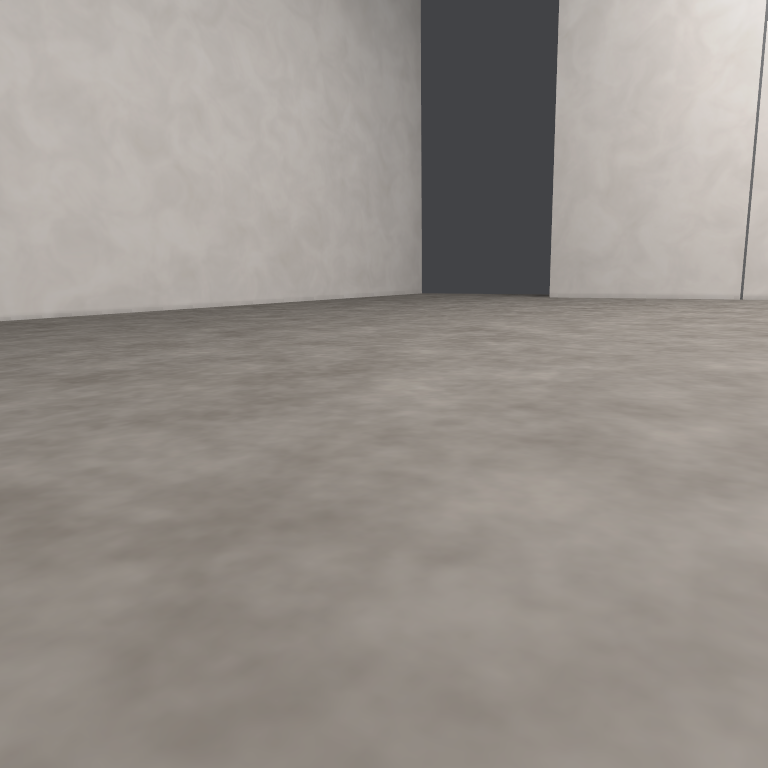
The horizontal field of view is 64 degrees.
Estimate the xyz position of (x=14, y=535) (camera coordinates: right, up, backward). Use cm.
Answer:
(-39.7, -16.3, -65.5)

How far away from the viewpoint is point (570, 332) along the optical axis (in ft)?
8.835

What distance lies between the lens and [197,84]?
4.984 metres

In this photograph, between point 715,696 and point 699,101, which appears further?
point 699,101

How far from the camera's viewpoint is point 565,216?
19.666ft

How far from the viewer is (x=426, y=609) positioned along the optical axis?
49.9cm

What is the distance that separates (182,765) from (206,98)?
5.552 meters

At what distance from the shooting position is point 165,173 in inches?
190.00

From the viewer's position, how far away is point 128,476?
84.3 centimetres

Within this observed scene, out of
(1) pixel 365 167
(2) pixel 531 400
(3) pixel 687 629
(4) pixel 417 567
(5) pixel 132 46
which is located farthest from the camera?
(1) pixel 365 167

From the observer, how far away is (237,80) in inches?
208.71

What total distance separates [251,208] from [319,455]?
5.059 metres

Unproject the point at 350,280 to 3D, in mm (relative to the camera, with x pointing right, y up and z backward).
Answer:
(-372, 1151, -6787)

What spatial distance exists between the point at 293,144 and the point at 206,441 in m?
5.482

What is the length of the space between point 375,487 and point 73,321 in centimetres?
365.8

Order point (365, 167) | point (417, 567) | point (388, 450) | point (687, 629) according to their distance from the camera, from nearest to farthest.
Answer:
point (687, 629) → point (417, 567) → point (388, 450) → point (365, 167)

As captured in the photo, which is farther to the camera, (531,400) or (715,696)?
(531,400)

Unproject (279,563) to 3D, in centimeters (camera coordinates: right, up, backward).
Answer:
(-10.0, -17.1, -58.2)

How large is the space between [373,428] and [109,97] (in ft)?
14.497

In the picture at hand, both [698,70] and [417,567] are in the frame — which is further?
[698,70]

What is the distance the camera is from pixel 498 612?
493 millimetres

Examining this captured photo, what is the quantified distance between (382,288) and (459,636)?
6.948 m

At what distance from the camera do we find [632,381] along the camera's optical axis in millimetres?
1497
